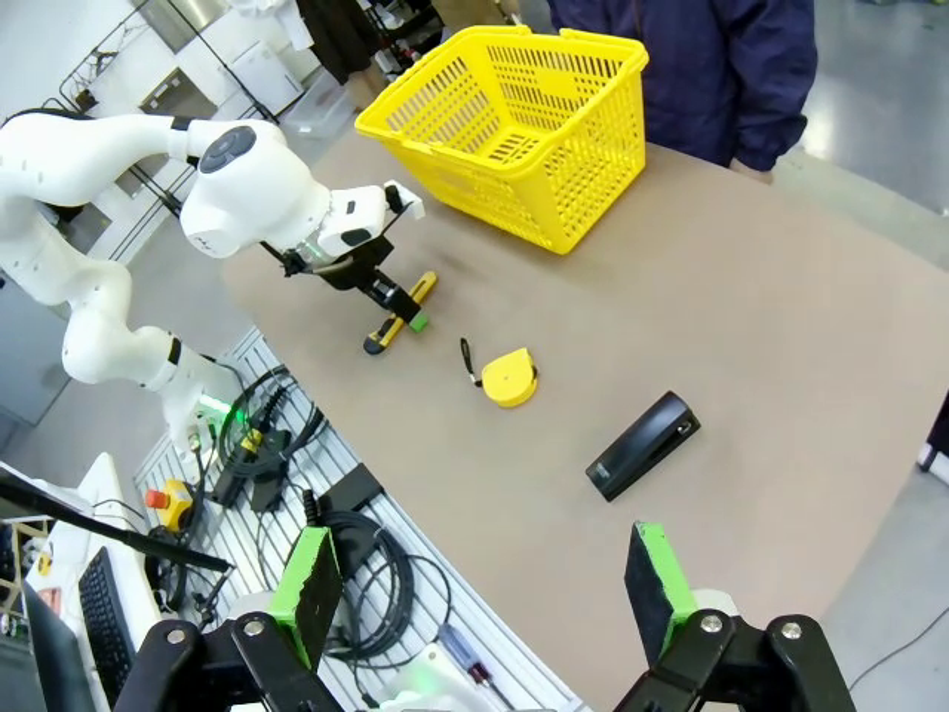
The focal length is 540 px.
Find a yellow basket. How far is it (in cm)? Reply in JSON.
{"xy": [512, 111], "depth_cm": 81.4}
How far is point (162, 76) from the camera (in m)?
3.095
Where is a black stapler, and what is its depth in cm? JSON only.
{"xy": [642, 445], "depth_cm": 46.9}
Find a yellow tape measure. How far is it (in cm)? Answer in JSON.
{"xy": [512, 377], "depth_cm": 59.1}
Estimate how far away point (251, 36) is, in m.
3.326
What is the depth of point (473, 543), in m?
0.540
